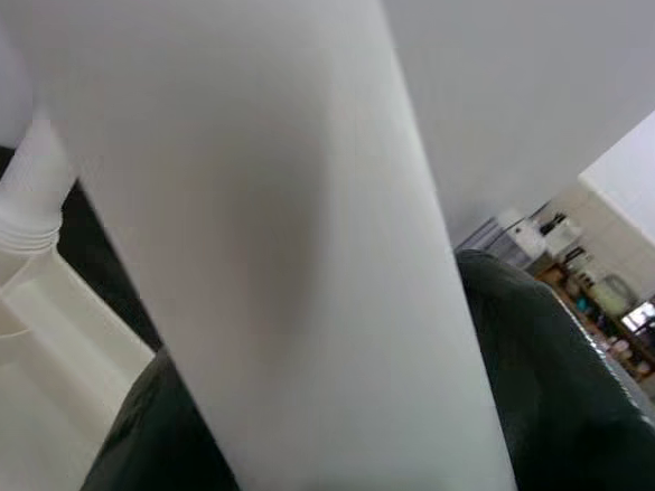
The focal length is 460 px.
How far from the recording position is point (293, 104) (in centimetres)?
5.1

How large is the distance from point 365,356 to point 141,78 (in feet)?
0.138

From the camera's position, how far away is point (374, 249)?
5.6 centimetres

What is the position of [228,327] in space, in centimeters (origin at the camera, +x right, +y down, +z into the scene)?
(-1.3, 1.1, 5.9)

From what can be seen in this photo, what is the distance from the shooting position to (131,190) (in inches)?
2.09

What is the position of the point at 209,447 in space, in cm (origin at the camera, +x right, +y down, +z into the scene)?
(-1.7, 2.9, 6.4)

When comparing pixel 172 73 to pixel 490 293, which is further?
pixel 490 293

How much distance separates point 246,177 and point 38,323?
0.350 meters

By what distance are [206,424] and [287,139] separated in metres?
0.042

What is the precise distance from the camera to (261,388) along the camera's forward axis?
6.2 centimetres

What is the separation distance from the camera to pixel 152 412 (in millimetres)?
64

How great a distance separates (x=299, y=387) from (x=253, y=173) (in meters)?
0.029

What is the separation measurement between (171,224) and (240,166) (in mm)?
11

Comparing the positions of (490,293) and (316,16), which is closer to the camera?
(316,16)

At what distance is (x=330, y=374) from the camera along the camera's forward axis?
60mm

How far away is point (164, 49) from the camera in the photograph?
0.049m

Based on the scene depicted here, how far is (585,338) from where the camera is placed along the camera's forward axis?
63 millimetres

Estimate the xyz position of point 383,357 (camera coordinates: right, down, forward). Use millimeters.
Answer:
(7, 14, 59)

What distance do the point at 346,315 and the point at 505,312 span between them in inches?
1.08

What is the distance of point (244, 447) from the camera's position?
63 millimetres
